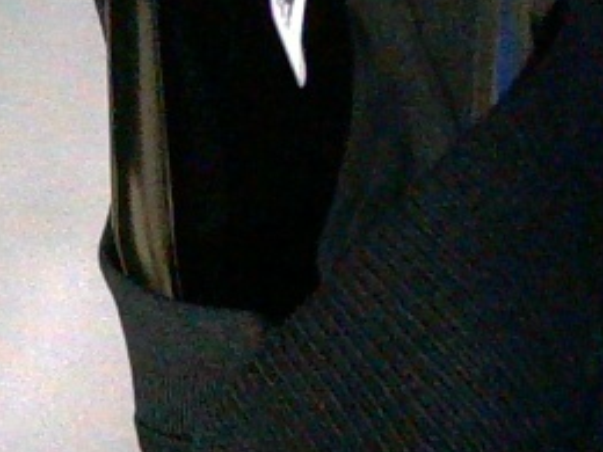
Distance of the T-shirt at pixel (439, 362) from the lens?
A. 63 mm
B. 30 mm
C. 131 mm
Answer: A.
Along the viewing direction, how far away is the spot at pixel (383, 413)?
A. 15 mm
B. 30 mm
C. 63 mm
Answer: C.
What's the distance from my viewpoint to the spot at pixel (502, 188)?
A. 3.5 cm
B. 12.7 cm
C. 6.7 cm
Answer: C.
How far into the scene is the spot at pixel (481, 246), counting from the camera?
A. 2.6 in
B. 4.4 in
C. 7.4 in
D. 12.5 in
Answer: A.
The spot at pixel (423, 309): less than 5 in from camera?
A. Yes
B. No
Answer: A.
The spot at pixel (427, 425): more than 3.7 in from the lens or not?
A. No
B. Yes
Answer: A.
